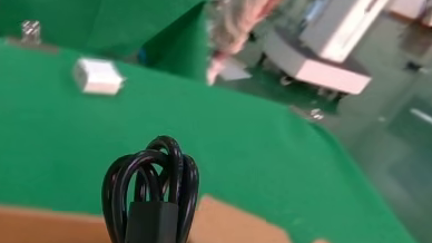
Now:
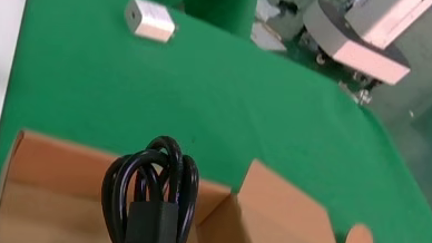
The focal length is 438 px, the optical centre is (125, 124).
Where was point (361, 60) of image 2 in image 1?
[323, 76]
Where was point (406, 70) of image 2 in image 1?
[368, 79]
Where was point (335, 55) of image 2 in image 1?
[298, 75]
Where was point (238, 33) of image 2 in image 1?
[190, 73]
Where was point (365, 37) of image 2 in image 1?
[323, 54]
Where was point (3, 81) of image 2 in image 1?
out of view
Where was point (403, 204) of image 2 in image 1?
[364, 212]
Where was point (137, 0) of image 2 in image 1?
[84, 60]
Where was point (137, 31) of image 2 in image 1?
[85, 89]
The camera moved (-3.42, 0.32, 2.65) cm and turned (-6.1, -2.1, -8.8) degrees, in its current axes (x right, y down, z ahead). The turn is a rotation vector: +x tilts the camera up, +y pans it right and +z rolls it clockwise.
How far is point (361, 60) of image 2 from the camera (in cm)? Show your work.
Match in image 1: (323, 76)
Lens distortion: small
Without the rotation = (323, 76) rotated by (6.1, 2.1, 8.8) degrees = (354, 60)
Shift in x = 354 - 361 = -7 px, too small to triangulate
Depth ≈ 279.6 cm
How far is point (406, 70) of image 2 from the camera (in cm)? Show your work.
Match in image 1: (368, 79)
Lens distortion: small
Without the rotation = (368, 79) rotated by (6.1, 2.1, 8.8) degrees = (400, 70)
Shift in x = 400 - 406 = -6 px, too small to triangulate
Depth ≈ 285.8 cm
